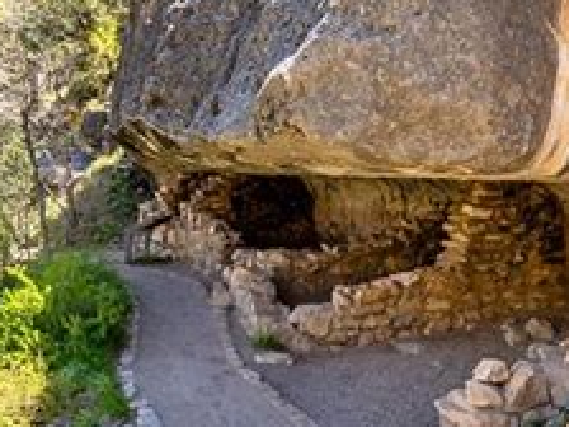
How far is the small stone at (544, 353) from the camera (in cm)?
623.0
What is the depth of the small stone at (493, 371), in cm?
568.8
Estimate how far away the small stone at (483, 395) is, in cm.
560.4
